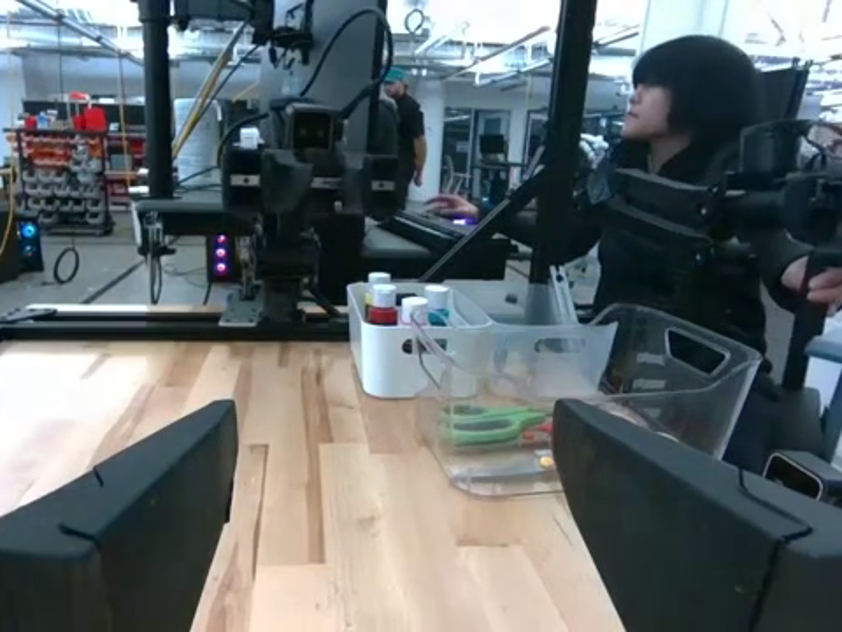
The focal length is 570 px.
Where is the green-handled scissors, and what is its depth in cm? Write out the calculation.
Position in the image: (476, 423)
Opposite edges: (442, 424), (541, 424)
Apparent size = 541 - 442 = 99 px
Actual size ≈ 9.5 cm
Distance = focal length * actual size / apparent size = 570 * 9.5 / 99 = 54.7 cm
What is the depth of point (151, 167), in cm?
110.0
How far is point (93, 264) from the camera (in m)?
4.491
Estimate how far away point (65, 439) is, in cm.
50.0
